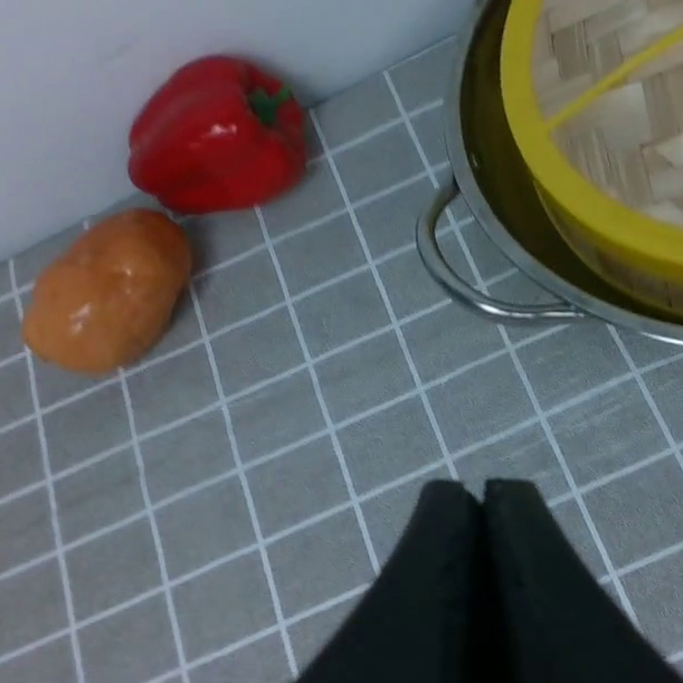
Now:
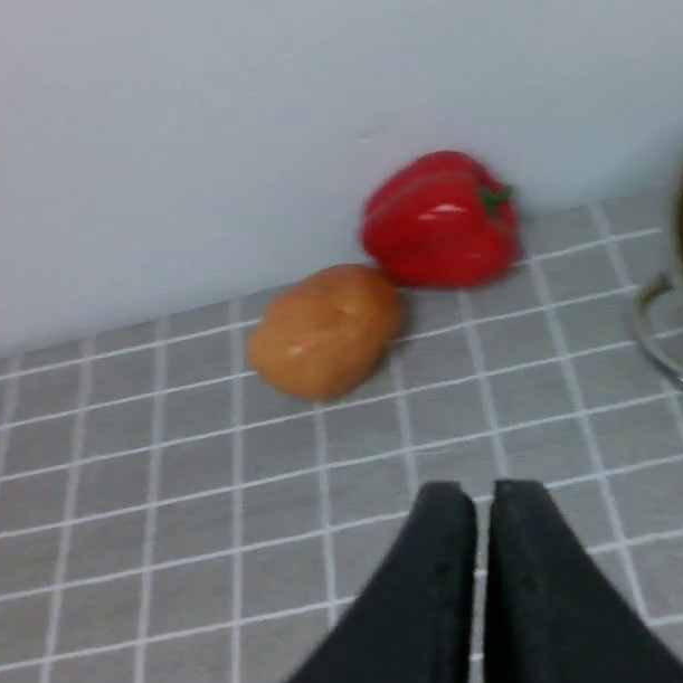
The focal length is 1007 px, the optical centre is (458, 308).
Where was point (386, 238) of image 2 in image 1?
[159, 173]
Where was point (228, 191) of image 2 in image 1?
out of view
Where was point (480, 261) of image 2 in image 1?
[268, 172]
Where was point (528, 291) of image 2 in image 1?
[328, 192]
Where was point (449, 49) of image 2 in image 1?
out of view
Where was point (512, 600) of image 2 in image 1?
on the gripper
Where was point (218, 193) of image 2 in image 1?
out of view
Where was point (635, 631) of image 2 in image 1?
on the gripper
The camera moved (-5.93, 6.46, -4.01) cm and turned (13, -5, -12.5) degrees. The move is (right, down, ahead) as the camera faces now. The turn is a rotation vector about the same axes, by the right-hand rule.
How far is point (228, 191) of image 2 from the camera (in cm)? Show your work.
Match in image 1: out of view, so can't triangulate
Estimated depth ≈ 58.4 cm
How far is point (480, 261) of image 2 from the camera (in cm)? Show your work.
Match in image 1: (268, 172)
Lens distortion: small
Without the rotation = (268, 172) rotated by (-13, 5, 12.5) degrees = (367, 372)
Disparity in x = 367 − 480 = -113 px
Pixels from centre = 367 − 458 = -91 px
Depth = (focal length × move right − pixels from centre × move ahead) / disparity = (1007 × (-5.93) − (-91) × (-4.01)) / (-113) = (-5971.51 − 364.91) / (-113) = -6336.42 / (-113) = 56.1 cm
